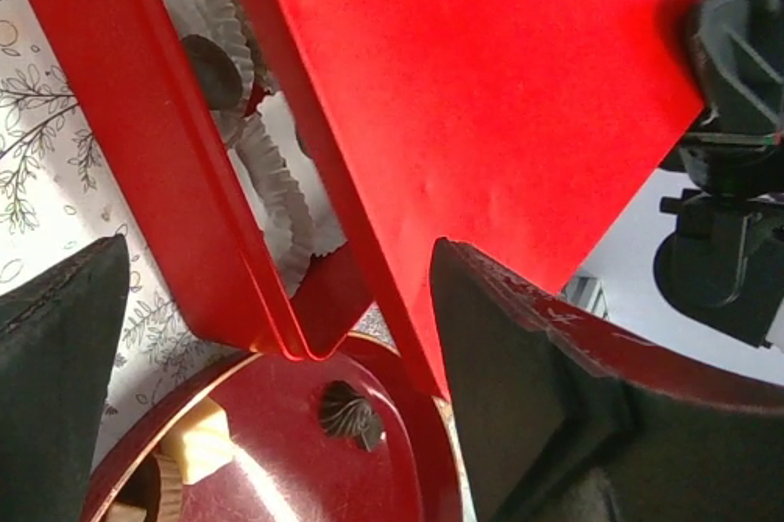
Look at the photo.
Operator: how much further forward from the gripper tips to the round plate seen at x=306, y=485
Give it in millimetres.
Robot: 15 millimeters.
